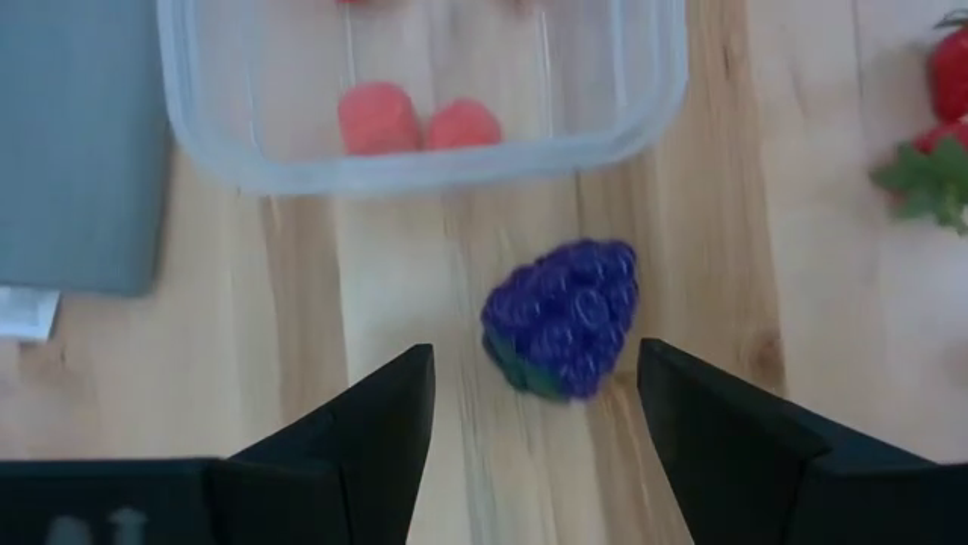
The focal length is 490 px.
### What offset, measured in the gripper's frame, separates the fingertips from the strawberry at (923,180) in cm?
Right: 15.0 centimeters, up: 2.8 centimeters and forward: 8.5 centimeters.

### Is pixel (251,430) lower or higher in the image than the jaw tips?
Lower.

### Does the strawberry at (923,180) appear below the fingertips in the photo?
No.

